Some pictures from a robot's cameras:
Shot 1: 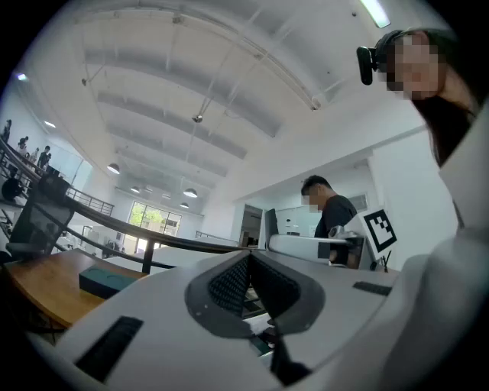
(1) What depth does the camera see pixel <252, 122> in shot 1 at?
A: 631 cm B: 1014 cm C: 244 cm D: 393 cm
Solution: C
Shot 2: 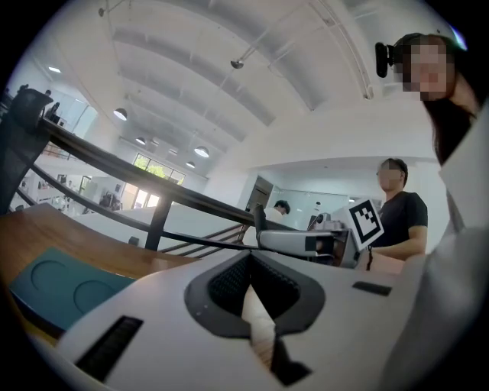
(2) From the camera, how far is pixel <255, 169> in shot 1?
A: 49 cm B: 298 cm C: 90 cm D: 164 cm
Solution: B
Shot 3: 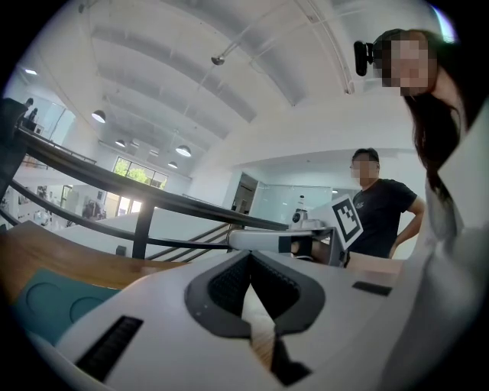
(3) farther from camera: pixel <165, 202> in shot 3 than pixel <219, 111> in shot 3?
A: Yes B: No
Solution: B
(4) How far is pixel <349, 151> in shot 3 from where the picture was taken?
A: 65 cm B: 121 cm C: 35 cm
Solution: B
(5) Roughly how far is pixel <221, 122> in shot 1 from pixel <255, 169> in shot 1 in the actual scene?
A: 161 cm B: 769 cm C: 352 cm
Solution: A
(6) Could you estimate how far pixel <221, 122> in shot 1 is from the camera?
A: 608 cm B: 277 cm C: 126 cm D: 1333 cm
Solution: B
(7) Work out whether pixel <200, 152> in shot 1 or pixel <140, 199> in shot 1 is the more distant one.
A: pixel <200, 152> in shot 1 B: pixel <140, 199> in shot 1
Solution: B
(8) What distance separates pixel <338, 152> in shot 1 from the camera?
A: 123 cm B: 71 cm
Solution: A
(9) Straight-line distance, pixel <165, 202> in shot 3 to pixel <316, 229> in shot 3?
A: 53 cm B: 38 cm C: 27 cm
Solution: A
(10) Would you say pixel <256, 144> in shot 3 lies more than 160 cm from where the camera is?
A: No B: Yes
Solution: B
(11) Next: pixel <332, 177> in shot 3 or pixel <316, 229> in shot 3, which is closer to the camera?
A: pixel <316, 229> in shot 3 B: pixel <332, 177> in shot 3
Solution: A
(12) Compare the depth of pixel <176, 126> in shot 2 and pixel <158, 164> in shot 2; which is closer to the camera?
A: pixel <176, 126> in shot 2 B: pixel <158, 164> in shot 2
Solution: A
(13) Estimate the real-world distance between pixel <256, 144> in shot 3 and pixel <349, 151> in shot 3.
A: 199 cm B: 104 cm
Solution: A
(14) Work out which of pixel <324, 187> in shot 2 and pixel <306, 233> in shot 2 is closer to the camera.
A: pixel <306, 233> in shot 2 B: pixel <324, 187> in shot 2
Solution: A
